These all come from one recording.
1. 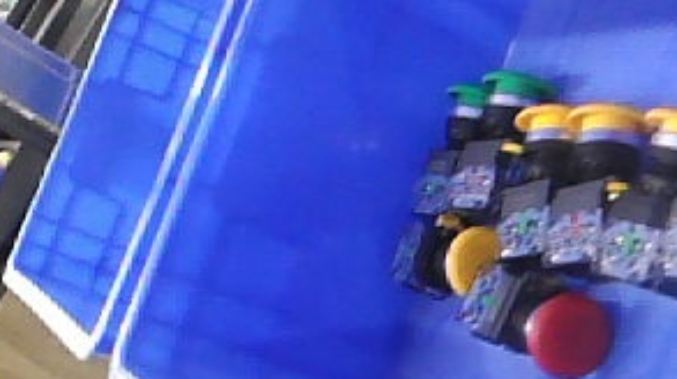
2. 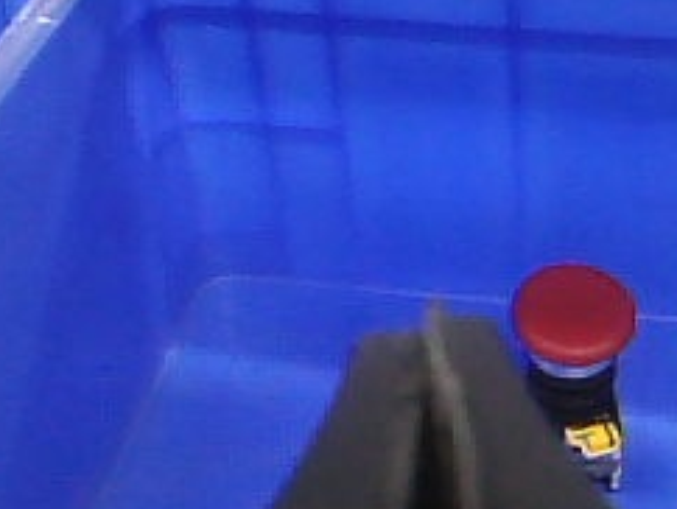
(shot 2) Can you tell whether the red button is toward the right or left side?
right

